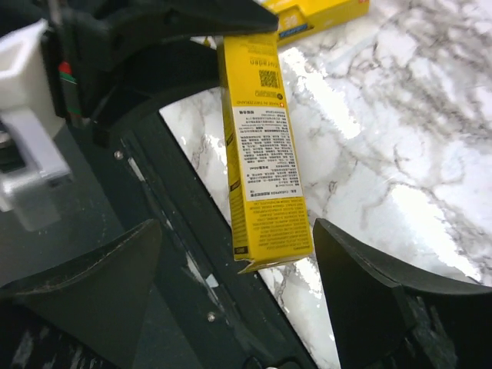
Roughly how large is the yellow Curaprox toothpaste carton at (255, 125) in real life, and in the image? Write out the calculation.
True size: about 13.5 cm
Endpoints: (242, 35), (275, 264)
Size in the image = sqrt((275 - 242)^2 + (264 - 35)^2) = 231 px
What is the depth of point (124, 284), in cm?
10.4
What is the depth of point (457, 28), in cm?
29.3
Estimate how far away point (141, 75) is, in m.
0.183
